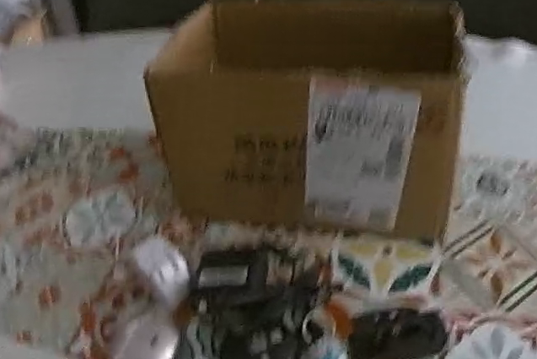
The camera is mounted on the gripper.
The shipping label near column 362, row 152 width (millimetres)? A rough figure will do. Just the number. 77
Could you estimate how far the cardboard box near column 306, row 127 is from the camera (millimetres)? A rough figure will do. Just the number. 369
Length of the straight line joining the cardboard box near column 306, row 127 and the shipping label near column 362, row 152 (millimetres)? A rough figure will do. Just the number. 46
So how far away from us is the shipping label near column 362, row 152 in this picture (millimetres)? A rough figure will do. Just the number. 379
